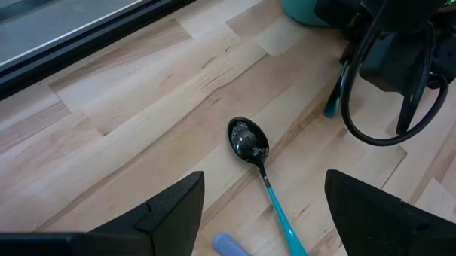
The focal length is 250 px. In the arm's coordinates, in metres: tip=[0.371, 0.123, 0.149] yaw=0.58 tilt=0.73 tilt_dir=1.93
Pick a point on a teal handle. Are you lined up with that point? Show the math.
Teal handle: pixel (283, 219)
Spot straight below the gripper: (223, 209)
Gap right in the image ~ 0.064 m
Gap up in the image ~ -0.011 m
Image right, in the arm's axes = (cos(yaw), sin(yaw)) = (cos(0.58), sin(0.58)) = (0.836, 0.548)
Image up, in the arm's axes = (-sin(yaw), cos(yaw)) = (-0.548, 0.836)
Move = gap right * image right + gap up * image up = 0.064 * (0.836, 0.548) + (-0.011) * (-0.548, 0.836) = (0.060, 0.026) m
Goal = tip + move = (0.371, 0.123) + (0.060, 0.026) = (0.431, 0.149) m
Distance to move = sqrt(0.060**2 + 0.026**2) = 0.065 m
Lined up (within 0.02 m)? 0.065 >= 0.02, so no
